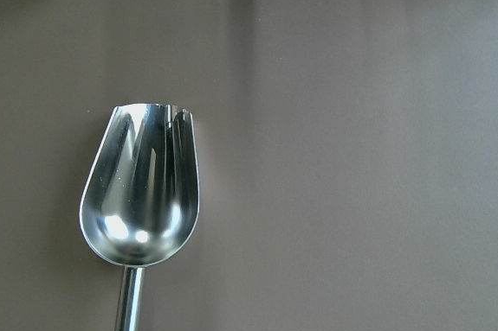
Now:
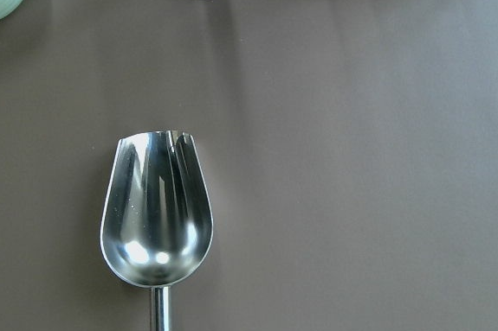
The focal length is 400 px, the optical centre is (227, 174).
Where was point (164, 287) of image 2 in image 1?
[139, 268]
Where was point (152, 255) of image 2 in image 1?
[132, 232]
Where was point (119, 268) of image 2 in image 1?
[94, 240]
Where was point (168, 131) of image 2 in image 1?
[168, 105]
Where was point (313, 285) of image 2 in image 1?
[296, 290]
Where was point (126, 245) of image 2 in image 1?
[105, 218]
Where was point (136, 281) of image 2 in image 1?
[109, 257]
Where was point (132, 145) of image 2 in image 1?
[128, 114]
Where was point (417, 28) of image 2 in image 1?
[450, 33]
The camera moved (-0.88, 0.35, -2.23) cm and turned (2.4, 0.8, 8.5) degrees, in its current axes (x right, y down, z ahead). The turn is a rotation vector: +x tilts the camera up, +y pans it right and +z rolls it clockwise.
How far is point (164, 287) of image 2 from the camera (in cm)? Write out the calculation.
In image 1: (139, 268)
Lens distortion: small
Without the rotation = (139, 268) rotated by (-2.4, -0.8, -8.5) degrees = (148, 299)
Disparity in x = 148 - 164 = -16 px
Pixels from centre = 148 - 227 = -79 px
Depth = (focal length · move right - pixels from centre · move ahead) / disparity = (400 · (-0.88) - (-79) · (-2.23)) / (-16) = (-352 - 176.17) / (-16) = -528.17 / (-16) = 33.0 cm
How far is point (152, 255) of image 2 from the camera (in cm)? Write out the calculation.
In image 1: (132, 232)
Lens distortion: small
Without the rotation = (132, 232) rotated by (-2.4, -0.8, -8.5) degrees = (136, 263)
Disparity in x = 136 - 152 = -16 px
Pixels from centre = 136 - 227 = -91 px
Depth = (focal length · move right - pixels from centre · move ahead) / disparity = (400 · (-0.88) - (-91) · (-2.23)) / (-16) = (-352 - 202.93) / (-16) = -554.93 / (-16) = 34.7 cm
